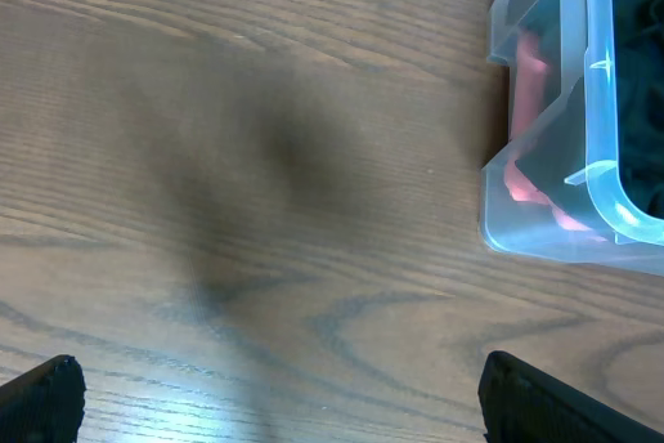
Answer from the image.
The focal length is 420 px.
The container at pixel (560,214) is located 23 centimetres from the end effector's fingertips.
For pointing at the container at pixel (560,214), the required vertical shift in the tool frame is down.
